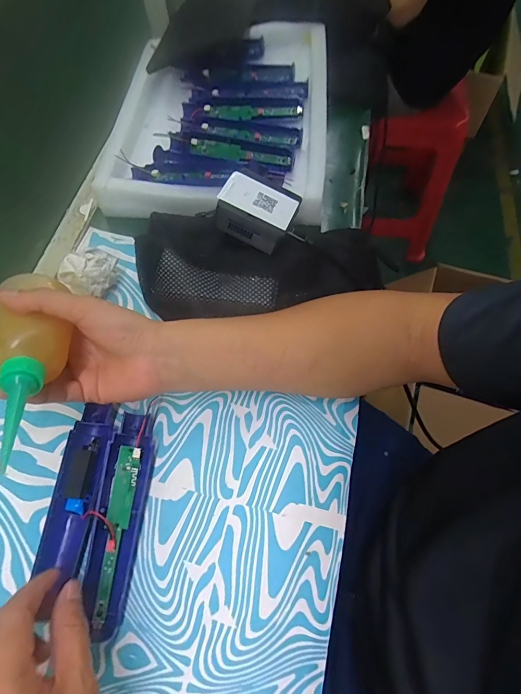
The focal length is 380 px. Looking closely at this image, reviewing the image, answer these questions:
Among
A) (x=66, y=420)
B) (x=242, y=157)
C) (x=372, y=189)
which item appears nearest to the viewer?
(x=66, y=420)

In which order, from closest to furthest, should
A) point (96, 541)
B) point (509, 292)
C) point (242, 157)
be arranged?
point (509, 292) < point (96, 541) < point (242, 157)

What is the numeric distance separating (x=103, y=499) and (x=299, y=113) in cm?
52.9

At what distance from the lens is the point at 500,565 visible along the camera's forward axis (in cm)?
25.7

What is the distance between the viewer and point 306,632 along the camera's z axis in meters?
0.306

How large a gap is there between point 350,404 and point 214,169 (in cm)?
32.4

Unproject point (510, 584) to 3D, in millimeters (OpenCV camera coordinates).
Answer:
(161, 153, 247)

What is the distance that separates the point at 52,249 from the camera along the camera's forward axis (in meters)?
0.488

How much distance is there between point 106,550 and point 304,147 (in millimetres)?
516

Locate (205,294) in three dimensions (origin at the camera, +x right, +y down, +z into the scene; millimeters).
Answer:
(-59, -56, 409)

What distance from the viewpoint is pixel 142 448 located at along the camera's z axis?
35.9 cm

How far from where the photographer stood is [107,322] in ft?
1.037

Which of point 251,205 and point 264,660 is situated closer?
point 264,660

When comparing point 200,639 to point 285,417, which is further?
point 285,417

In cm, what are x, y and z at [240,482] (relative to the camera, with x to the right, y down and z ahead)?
(-1.8, 12.6, 35.7)

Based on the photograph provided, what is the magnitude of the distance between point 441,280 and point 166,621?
3.303 ft

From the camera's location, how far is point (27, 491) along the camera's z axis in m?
0.355

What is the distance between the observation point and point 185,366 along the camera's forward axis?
330 mm

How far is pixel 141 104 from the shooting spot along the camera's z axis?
544mm

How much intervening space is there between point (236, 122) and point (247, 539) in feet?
1.701

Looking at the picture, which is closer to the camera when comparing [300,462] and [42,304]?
[42,304]

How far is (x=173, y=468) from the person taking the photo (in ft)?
1.197

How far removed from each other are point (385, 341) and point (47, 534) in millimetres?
345
